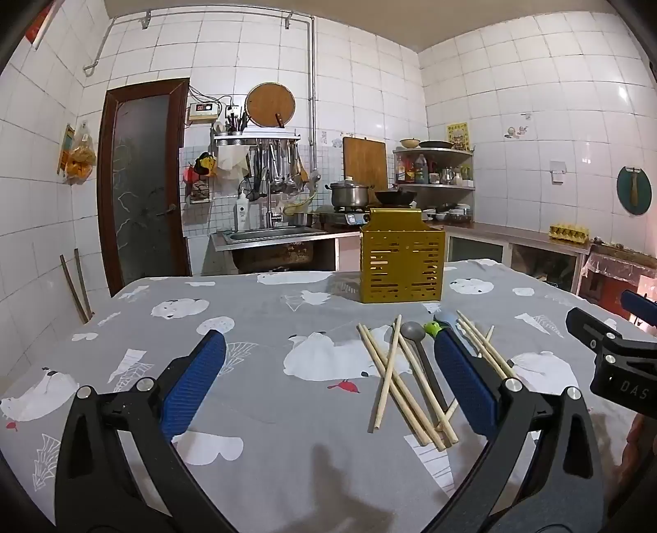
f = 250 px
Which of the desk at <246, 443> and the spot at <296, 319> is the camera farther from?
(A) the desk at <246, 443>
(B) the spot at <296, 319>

(B)

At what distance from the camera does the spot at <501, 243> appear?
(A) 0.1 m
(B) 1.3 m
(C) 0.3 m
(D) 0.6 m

(B)

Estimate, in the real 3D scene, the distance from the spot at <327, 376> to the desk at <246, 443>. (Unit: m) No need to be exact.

0.1 m.

